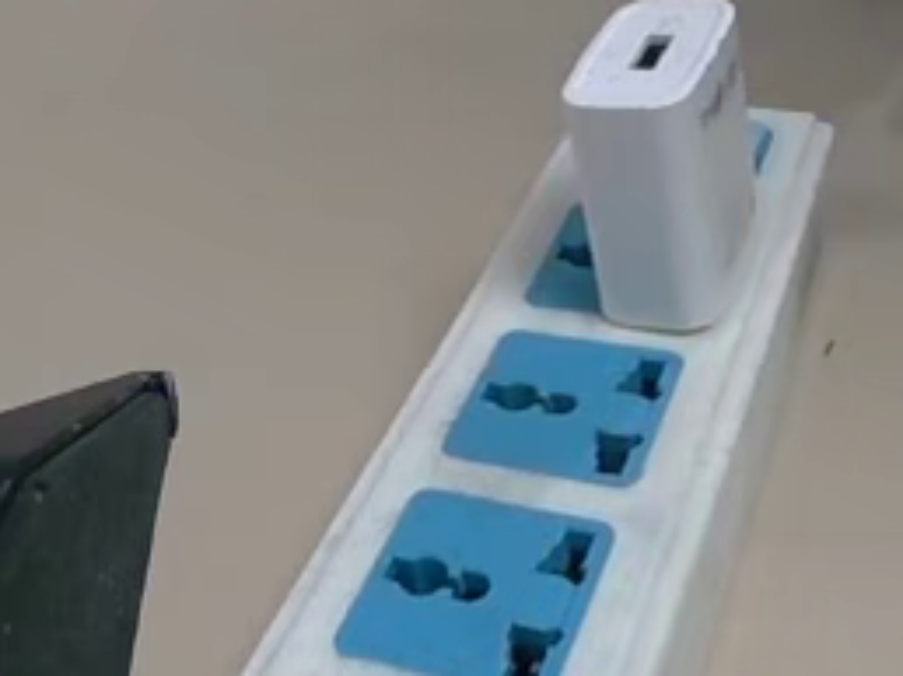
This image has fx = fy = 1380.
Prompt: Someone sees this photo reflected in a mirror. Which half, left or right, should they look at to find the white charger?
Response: left

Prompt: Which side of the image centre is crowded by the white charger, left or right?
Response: right

